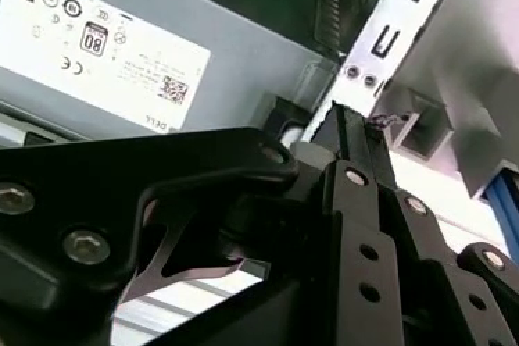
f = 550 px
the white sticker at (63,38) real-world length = 77 millimeters
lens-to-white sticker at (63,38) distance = 207 millimeters
